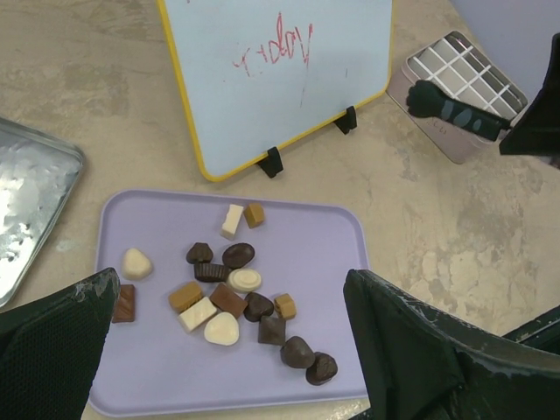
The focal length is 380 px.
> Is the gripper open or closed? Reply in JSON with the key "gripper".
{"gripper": "open"}
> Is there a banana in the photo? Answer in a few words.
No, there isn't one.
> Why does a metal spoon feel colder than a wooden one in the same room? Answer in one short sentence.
Metal conducts heat away from your hand faster than wood does.
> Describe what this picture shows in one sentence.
Two dark gripper fingers reach over a tray of brown and cream chocolate-like pieces, with a small whiteboard, a metal tray and a gridded box nearby on a mottled beige surface.
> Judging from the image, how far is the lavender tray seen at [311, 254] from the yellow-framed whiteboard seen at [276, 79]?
Best guess: 20.6 centimeters.
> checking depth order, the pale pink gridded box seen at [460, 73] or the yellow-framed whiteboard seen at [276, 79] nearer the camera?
That would be the yellow-framed whiteboard.
